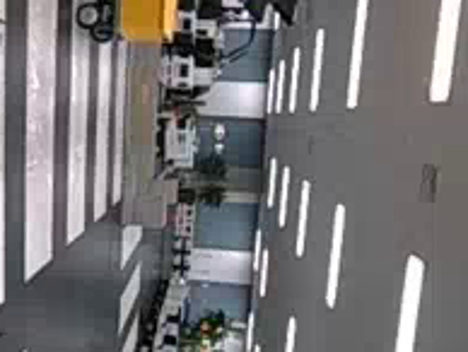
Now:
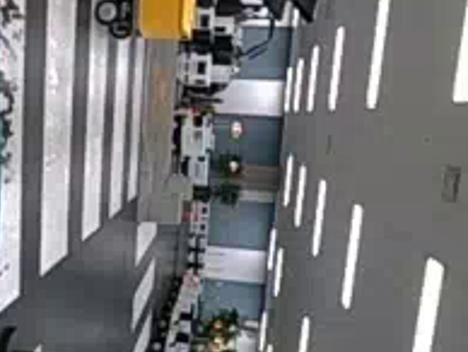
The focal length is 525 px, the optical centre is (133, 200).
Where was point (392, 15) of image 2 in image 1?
[370, 17]
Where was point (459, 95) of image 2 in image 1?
[435, 95]
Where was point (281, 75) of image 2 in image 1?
[262, 77]
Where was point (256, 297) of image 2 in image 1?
[243, 298]
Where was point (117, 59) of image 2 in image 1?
[98, 62]
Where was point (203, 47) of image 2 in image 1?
[185, 49]
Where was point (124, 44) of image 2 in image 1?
[105, 47]
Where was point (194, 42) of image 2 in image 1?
[176, 44]
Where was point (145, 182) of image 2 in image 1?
[130, 185]
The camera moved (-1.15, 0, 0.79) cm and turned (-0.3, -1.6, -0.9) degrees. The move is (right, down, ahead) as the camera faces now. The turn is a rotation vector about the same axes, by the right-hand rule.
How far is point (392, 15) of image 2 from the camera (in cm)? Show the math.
In image 1: (370, 17)
Lens distortion: small
Without the rotation = (370, 17) rotated by (0.3, 1.6, 0.9) degrees = (391, 15)
Parallax in x = 391 − 392 = -1 px, too small to triangulate
Estimated depth ≈ 550.4 cm
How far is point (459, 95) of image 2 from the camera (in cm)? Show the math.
In image 1: (435, 95)
Lens distortion: small
Without the rotation = (435, 95) rotated by (0.3, 1.6, 0.9) degrees = (457, 95)
Parallax in x = 457 − 459 = -2 px, too small to triangulate
Estimated depth ≈ 364.4 cm
